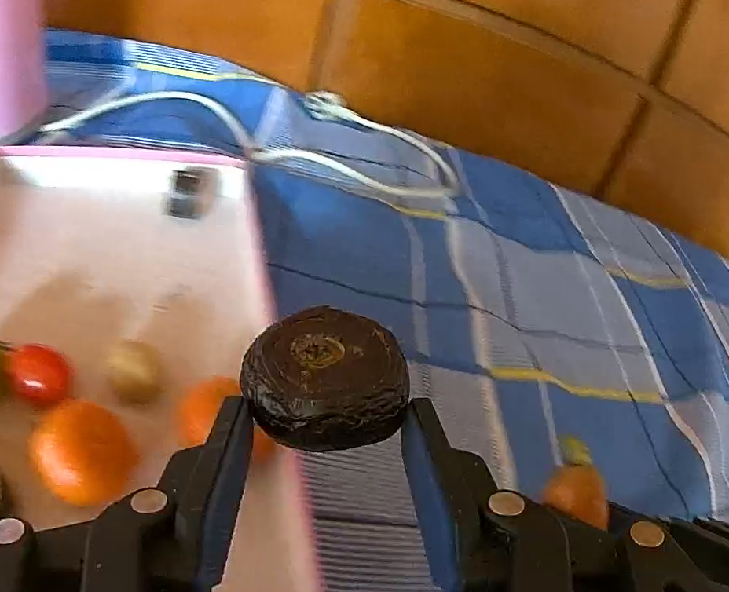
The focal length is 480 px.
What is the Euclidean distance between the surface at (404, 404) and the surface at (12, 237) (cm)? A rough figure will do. I'd say 26 centimeters.
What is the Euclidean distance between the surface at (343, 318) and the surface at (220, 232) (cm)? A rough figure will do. I'd say 20 centimeters.
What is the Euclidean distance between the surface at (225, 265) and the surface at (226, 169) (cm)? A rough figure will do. I'd say 8 centimeters.
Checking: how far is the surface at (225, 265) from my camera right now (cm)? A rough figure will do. 28 centimeters.
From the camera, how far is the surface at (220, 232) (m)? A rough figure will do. Approximately 0.30 meters.
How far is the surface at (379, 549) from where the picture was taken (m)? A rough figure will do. 0.18 meters.
